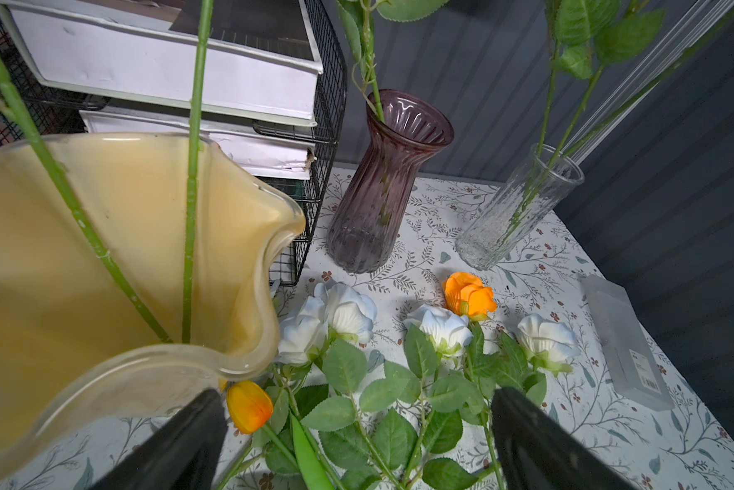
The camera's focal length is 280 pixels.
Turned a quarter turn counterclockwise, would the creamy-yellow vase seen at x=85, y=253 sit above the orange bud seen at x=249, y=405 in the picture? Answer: no
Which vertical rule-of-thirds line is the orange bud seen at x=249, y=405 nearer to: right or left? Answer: left
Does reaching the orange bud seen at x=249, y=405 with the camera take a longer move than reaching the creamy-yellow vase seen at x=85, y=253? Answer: yes
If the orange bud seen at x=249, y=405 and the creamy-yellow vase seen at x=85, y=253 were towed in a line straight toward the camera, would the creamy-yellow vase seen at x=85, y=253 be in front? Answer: yes
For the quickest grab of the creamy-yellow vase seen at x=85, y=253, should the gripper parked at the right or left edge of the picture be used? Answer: left
